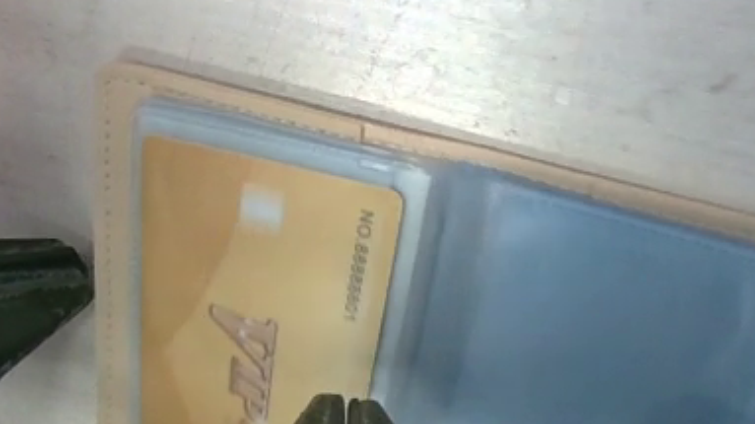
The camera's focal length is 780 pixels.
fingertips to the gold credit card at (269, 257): 0.035 metres
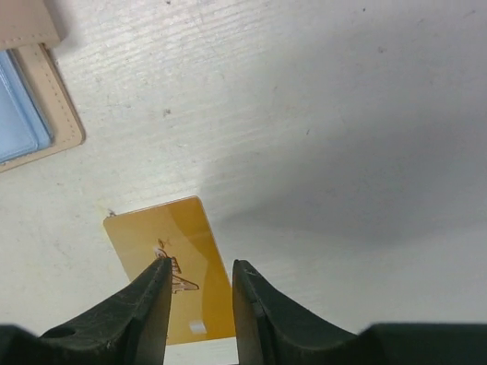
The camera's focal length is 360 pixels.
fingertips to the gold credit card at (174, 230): 0.037 metres
